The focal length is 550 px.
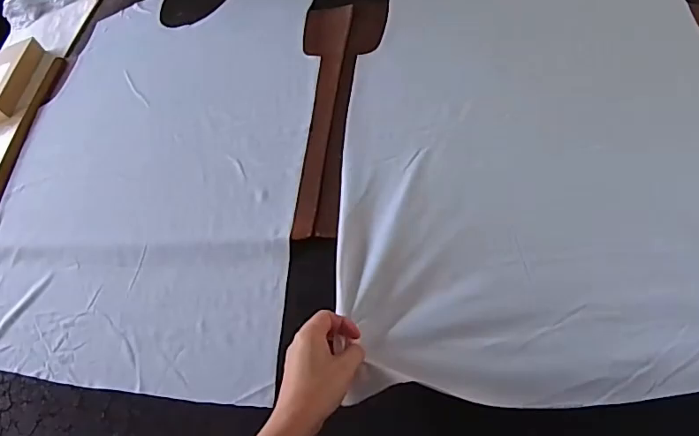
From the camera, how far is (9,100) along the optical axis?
136.9 centimetres

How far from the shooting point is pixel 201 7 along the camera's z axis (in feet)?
3.02

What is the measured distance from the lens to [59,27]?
1.52 metres

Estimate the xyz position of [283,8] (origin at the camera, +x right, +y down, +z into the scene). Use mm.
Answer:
(-115, -350, 856)

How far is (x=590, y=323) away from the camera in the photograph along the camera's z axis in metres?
0.49

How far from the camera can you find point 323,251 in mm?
599

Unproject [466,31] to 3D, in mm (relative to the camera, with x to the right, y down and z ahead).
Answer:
(164, -273, 745)

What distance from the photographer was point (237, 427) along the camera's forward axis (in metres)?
0.54

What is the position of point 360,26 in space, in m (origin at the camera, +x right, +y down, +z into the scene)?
(0.013, -0.290, 0.788)

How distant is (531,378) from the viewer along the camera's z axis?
0.47 metres

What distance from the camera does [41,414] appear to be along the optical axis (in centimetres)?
58.7

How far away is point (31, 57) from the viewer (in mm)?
1425
